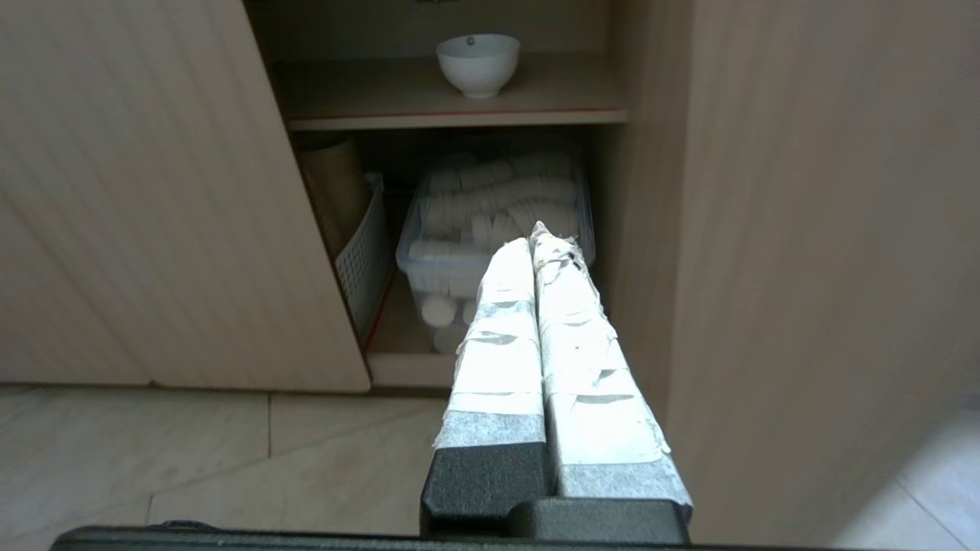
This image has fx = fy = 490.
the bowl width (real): 4.0 in
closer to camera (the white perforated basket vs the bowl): the bowl
